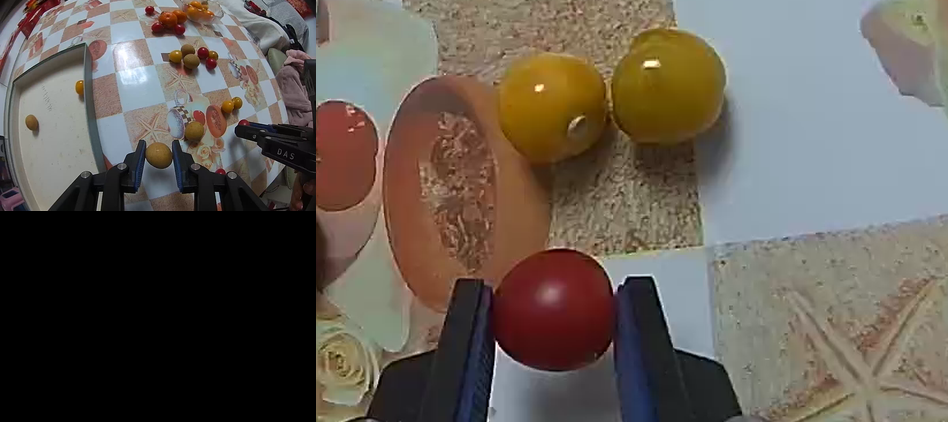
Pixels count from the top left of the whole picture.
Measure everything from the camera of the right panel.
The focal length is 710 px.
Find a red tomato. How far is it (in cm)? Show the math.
Position in the image: (554, 309)
Edges: (553, 249), (553, 371)
Apparent span = 371 − 249 = 122 px
Actual span ≈ 2.1 cm
Distance = focal length × actual span ÷ apparent span = 710 × 2.1 ÷ 122 = 12.2 cm
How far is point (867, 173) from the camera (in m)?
0.134
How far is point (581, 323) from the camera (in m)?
0.111
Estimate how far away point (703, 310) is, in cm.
14.1
